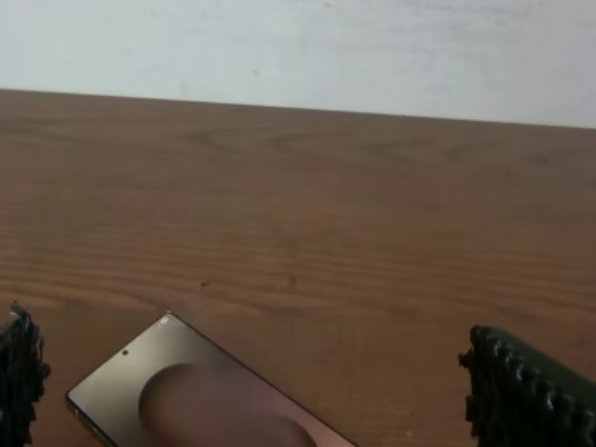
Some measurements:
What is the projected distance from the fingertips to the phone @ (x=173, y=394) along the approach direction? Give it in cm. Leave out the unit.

10.9

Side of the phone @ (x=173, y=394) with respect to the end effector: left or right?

left

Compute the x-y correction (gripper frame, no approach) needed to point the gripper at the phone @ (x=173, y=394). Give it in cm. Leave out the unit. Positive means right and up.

(-5.0, -14.3)

